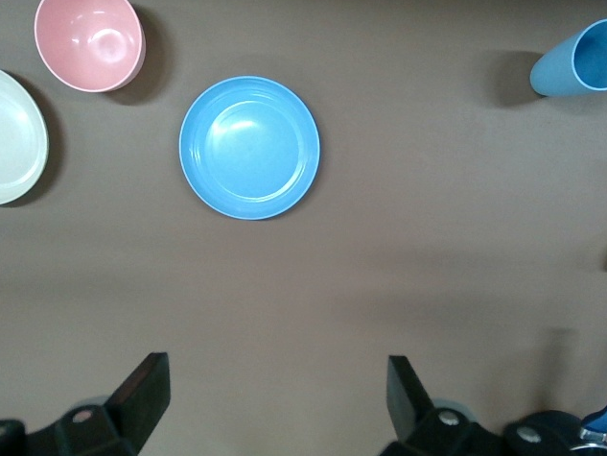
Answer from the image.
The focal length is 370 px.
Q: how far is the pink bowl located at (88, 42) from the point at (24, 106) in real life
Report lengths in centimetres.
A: 12.8 cm
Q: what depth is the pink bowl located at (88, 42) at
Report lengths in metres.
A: 0.509 m
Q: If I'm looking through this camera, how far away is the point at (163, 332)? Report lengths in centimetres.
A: 59.5 cm
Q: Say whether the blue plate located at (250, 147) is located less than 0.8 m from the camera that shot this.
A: yes
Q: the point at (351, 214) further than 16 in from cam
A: yes
